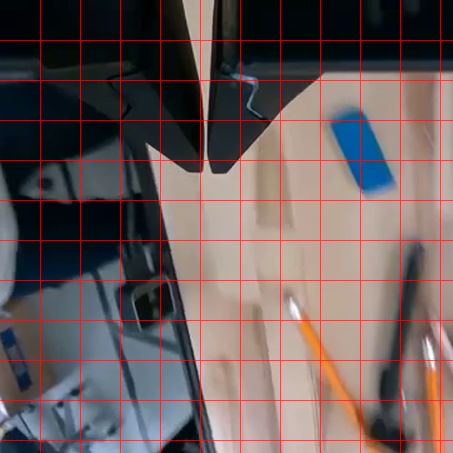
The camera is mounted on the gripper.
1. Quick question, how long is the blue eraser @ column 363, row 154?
Somewhere around 5.4cm.
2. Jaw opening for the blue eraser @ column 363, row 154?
Somewhere near 2.2cm.
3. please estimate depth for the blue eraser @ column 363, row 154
That's 25.1cm.
